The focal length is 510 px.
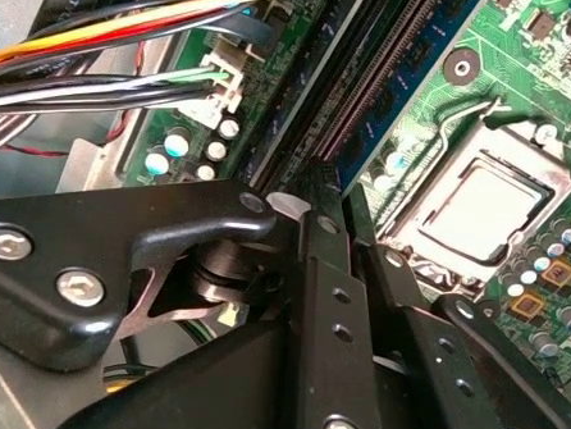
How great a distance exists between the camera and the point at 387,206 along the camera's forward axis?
18.6 centimetres

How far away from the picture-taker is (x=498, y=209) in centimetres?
18.2

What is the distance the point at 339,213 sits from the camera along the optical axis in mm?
139

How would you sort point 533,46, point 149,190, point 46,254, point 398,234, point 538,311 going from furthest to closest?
point 538,311 > point 398,234 > point 533,46 > point 149,190 > point 46,254

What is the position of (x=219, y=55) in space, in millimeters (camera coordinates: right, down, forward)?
(-18, -44, 143)

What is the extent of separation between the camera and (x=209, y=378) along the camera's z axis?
0.074 m

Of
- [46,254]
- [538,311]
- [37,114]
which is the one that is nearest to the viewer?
[46,254]

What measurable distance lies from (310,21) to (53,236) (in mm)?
106

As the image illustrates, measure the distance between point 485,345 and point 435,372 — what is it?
28 mm

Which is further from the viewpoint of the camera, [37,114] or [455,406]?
[37,114]

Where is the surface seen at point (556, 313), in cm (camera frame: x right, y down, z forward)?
(11.6, 4.2, 21.3)

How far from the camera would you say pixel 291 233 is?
12.2 cm

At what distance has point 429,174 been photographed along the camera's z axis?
0.178 metres

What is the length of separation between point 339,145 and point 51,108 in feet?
0.289

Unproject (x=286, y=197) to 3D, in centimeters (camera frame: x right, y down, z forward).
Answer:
(0.0, -0.4, 13.6)

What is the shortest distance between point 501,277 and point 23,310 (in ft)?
0.597

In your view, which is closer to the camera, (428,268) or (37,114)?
(37,114)

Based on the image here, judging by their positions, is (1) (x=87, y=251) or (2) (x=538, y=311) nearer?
(1) (x=87, y=251)

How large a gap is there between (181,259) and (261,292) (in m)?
0.020

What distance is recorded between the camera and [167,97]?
5.02 inches

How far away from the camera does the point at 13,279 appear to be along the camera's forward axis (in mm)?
68

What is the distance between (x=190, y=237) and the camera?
99 mm
